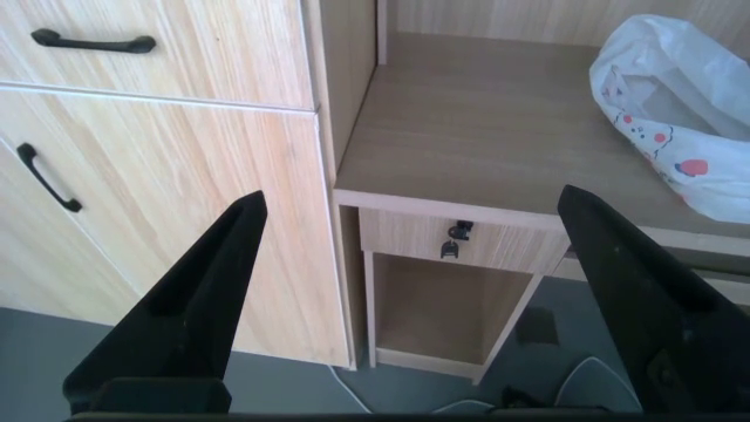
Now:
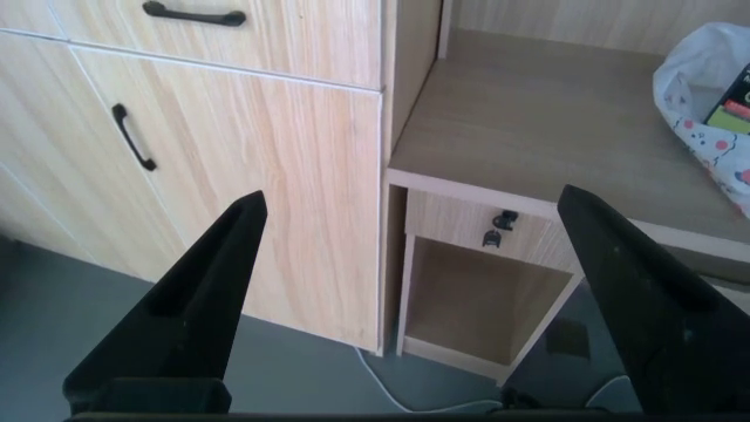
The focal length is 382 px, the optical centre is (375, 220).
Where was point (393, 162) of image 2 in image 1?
[339, 182]
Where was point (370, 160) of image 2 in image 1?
[315, 182]
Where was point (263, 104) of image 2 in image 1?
[190, 134]
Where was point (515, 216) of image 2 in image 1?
[470, 225]
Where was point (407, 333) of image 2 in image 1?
[378, 345]
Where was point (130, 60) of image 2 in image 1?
[29, 95]
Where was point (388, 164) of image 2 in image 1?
[334, 185]
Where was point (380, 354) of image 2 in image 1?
[353, 368]
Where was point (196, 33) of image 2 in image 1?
[102, 62]
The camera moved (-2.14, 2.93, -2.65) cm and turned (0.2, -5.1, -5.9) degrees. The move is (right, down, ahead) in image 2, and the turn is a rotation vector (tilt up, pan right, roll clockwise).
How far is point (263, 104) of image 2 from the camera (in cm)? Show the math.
Same point in image 1: (190, 134)
Lens distortion: small
Corrected for the turn = (190, 134) rotated by (-0.2, 5.1, 5.9) degrees = (240, 122)
Disparity in x = 240 − 263 = -23 px
Pixels from centre = 240 − 375 = -135 px
Depth = (focal length × move right − pixels from centre × move ahead) ÷ disparity = (382 × (-2.14) − (-135) × (-2.65)) ÷ (-23) = (-817.48 − 357.75) ÷ (-23) = -1175.23 ÷ (-23) = 51.1 cm
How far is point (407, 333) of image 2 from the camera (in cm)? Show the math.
Same point in image 1: (378, 345)
Lens distortion: small
Corrected for the turn = (378, 345) rotated by (-0.2, 5.1, 5.9) degrees = (399, 348)
Disparity in y = 348 − 333 = 15 px
Pixels from centre = 348 − 220 = 128 px
Depth = (focal length × move down − pixels from centre × move ahead) ÷ disparity = (382 × 2.93 − 128 × (-2.65)) ÷ 15 = (1119.26 − (-339.2)) ÷ 15 = 1458.46 ÷ 15 = 97.2 cm
